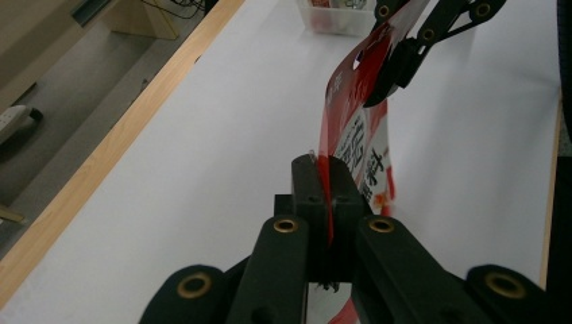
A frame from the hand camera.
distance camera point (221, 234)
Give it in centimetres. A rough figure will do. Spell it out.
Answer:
thirty-three centimetres
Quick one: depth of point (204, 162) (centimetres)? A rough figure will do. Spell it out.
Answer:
thirty-eight centimetres
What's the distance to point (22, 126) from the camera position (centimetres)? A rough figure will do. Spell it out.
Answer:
one hundred fifty-six centimetres
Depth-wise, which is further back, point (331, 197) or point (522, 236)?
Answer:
point (522, 236)
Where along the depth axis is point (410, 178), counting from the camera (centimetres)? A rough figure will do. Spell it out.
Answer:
thirty-one centimetres
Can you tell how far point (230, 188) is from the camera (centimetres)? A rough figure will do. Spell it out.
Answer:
thirty-six centimetres
